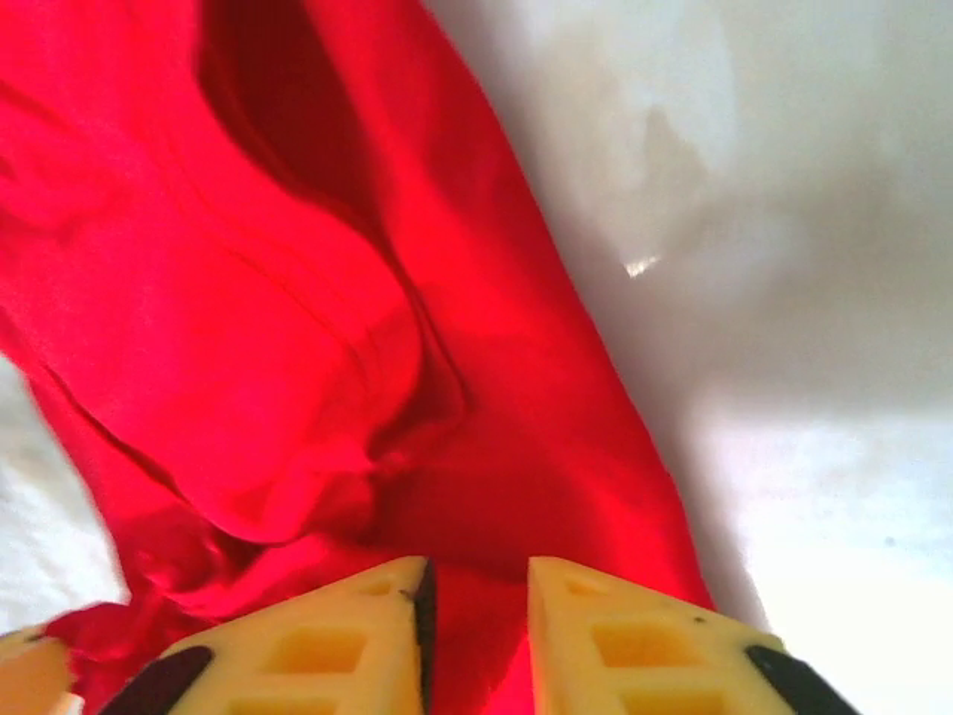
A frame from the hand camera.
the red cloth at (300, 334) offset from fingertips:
39 mm left; 22 mm up; 50 mm forward
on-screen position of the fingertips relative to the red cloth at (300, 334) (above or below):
below
